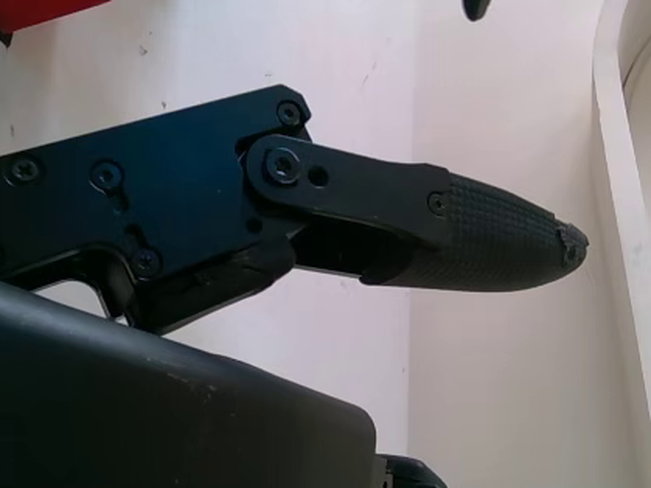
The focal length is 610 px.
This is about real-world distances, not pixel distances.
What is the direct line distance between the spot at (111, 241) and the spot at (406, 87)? Looks like 68.9 cm.
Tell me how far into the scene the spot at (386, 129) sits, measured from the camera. It's about 62.9 cm away.
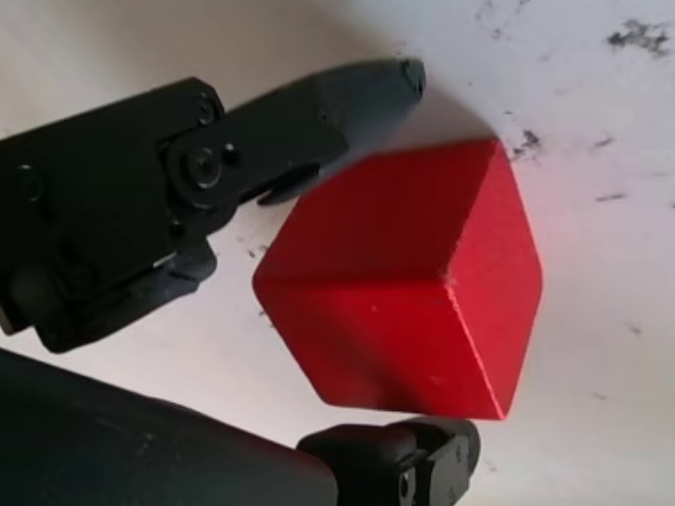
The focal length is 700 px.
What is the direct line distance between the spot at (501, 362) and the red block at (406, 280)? Looks like 3.2 cm.
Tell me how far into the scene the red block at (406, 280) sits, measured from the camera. It's about 14.0 cm away.
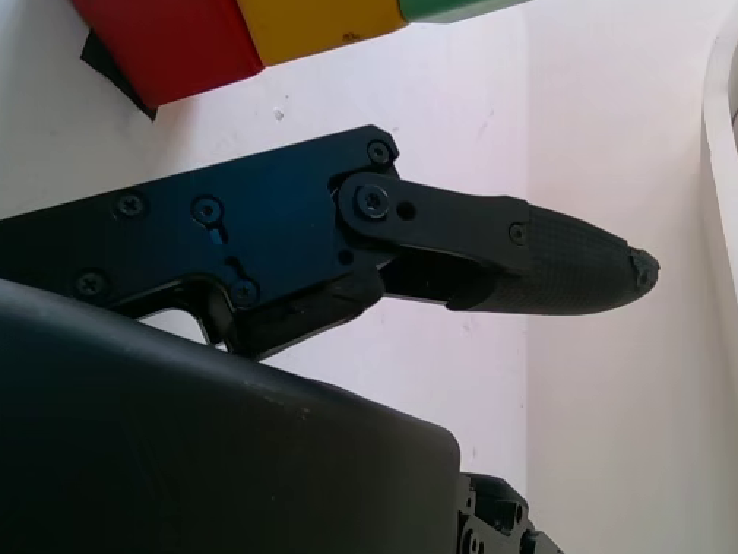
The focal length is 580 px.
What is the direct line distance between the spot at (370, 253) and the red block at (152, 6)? Looks like 12.0 cm.
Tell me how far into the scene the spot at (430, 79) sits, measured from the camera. It's about 43.5 cm away.
